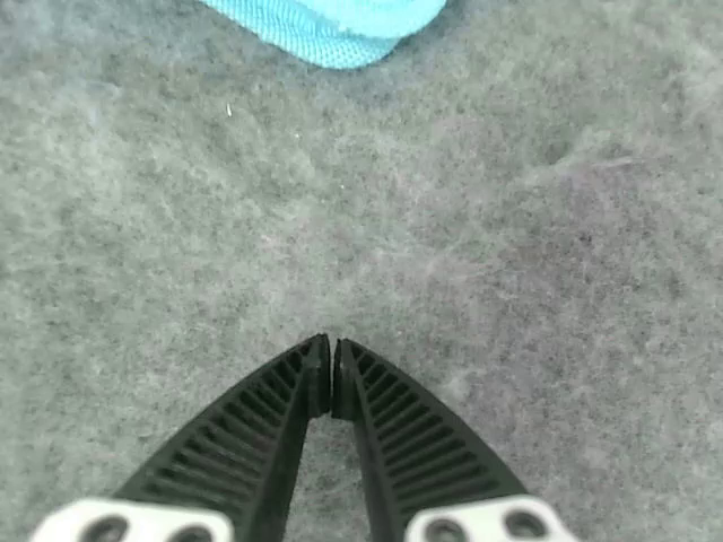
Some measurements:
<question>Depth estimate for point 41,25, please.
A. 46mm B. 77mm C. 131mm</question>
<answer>C. 131mm</answer>
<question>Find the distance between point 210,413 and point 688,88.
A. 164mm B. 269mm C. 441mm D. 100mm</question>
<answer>A. 164mm</answer>
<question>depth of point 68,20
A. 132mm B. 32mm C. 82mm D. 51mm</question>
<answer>A. 132mm</answer>
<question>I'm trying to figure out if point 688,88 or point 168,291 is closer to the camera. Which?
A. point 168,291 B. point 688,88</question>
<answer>A. point 168,291</answer>
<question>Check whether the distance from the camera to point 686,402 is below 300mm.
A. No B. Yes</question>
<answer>B. Yes</answer>
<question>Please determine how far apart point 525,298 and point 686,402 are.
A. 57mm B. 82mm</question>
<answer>A. 57mm</answer>
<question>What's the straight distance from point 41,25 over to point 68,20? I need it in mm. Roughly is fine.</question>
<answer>7mm.</answer>
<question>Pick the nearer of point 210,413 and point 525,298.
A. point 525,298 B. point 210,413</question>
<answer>B. point 210,413</answer>
